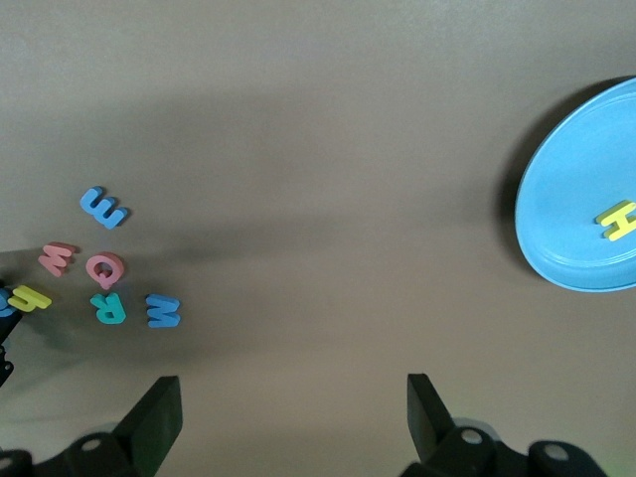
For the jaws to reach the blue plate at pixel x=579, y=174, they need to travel 243 mm to the right, 97 mm up and 184 mm forward.
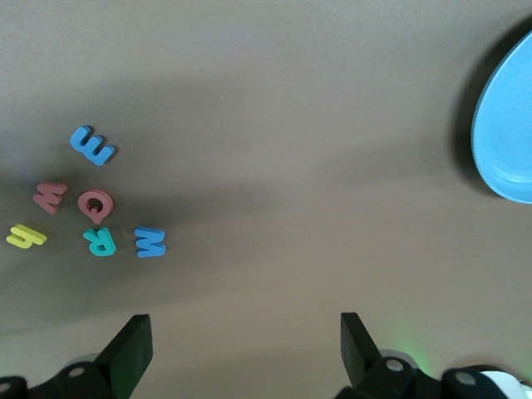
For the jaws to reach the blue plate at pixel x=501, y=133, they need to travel 252 mm to the right, 109 mm up and 173 mm forward.
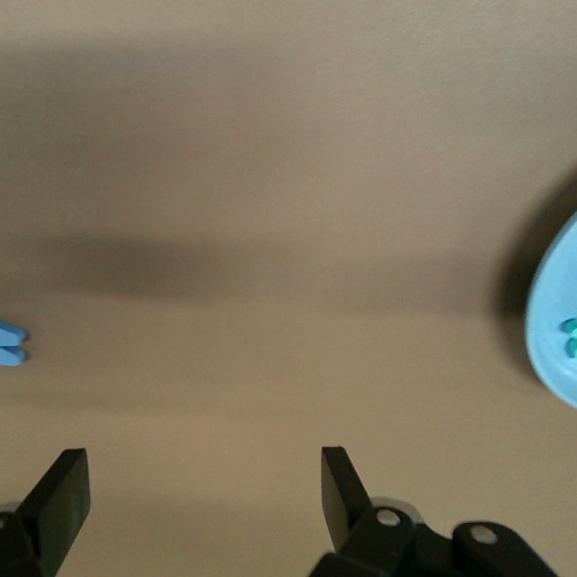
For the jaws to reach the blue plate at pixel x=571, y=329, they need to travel 221 mm to the right, 21 mm up and 124 mm forward.
